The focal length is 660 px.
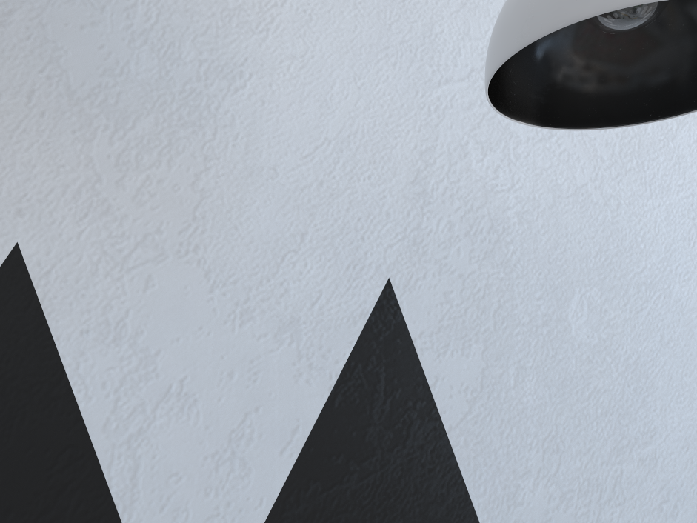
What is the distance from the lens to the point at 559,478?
2.14 ft

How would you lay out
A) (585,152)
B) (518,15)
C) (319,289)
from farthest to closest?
(585,152)
(319,289)
(518,15)

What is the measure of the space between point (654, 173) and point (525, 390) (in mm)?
303

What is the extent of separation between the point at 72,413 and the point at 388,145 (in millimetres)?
370

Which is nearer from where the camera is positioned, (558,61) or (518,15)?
(518,15)

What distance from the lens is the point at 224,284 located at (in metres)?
0.58

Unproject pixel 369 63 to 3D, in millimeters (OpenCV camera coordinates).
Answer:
(21, -197, 654)

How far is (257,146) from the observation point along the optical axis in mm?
604

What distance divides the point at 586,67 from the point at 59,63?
442 millimetres

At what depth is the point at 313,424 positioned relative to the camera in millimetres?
582

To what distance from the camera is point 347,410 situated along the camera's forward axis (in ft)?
1.95

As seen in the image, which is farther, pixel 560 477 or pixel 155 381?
pixel 560 477

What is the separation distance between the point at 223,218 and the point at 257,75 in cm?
14

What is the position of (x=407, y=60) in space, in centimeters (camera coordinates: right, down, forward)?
(6, -20, 67)

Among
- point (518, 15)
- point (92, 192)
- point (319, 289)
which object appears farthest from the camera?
point (319, 289)

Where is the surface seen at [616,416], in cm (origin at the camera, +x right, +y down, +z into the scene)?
(28, 16, 68)

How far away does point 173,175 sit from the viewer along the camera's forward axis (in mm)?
576

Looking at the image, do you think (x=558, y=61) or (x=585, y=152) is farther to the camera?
(x=585, y=152)

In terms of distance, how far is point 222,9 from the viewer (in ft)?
2.01

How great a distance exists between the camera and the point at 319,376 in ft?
1.94

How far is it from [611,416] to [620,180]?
0.26m

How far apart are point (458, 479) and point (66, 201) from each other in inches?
16.9

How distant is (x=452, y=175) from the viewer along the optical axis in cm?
66
